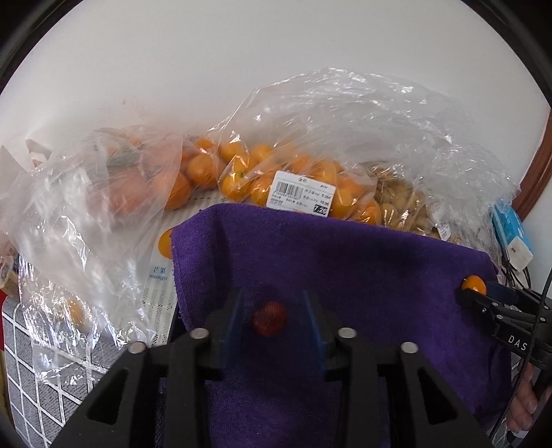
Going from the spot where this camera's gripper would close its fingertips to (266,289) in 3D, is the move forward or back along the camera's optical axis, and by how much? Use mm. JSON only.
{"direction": "forward", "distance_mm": 21}

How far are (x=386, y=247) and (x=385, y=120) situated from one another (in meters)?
0.14

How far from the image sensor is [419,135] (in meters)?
0.19

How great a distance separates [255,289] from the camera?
0.495 feet

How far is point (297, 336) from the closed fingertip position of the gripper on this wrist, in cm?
3.7

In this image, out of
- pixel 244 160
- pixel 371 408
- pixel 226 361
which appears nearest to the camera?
pixel 371 408

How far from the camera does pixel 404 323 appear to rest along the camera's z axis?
14.4 cm

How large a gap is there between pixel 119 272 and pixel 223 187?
0.404 ft

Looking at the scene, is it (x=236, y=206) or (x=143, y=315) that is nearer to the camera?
(x=143, y=315)

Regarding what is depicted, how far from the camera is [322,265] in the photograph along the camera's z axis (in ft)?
0.54

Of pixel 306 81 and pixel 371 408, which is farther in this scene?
pixel 306 81

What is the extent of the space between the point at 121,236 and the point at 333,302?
6.58 inches

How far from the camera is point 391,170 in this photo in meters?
0.21

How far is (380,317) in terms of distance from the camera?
0.15 meters

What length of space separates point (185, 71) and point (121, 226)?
0.19 m

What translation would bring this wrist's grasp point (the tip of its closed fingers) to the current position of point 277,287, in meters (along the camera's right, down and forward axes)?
(0.004, 0.001, 0.024)

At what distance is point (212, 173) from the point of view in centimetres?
20.1

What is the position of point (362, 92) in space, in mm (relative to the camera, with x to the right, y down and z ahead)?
(79, -129, 141)

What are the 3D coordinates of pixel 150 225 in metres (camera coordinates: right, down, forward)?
(-0.090, -0.010, 0.138)

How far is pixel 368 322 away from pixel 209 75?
0.978 ft

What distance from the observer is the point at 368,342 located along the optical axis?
0.07 metres

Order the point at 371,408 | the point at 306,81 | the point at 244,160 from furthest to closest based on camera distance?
1. the point at 244,160
2. the point at 306,81
3. the point at 371,408

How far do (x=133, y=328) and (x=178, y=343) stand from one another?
3.14 inches

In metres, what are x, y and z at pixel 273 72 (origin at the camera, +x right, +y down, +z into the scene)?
(0.001, -0.188, 0.185)

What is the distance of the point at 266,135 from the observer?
18.7 cm

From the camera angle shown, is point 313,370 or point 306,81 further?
point 306,81

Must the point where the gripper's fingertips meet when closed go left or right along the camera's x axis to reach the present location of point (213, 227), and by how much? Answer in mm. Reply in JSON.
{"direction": "left", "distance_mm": 42}
